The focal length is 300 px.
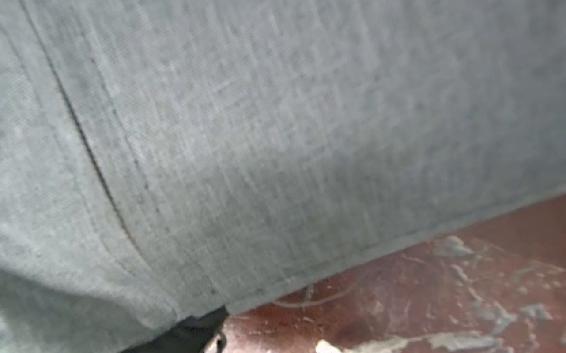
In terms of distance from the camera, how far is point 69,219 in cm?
7.2

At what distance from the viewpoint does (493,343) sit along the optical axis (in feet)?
0.380

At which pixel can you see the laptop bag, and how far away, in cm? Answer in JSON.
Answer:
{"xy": [262, 107], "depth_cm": 7.8}

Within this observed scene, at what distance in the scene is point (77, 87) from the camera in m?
0.068

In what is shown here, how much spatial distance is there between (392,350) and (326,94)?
0.091 metres

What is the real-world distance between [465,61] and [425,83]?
10 mm

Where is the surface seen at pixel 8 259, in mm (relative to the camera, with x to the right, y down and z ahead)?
(-81, 23, 72)

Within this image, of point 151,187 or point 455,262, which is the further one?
point 455,262

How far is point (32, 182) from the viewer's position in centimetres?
6.9

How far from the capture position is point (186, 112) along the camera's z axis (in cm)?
7.4

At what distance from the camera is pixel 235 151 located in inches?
3.11

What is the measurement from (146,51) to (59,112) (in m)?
0.027

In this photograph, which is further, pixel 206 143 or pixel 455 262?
pixel 455 262

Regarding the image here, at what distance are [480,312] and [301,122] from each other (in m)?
0.091

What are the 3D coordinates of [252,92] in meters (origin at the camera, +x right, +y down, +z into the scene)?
(-0.008, -0.020, 0.077)

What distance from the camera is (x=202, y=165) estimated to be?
0.078 metres

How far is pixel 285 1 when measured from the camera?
0.251ft
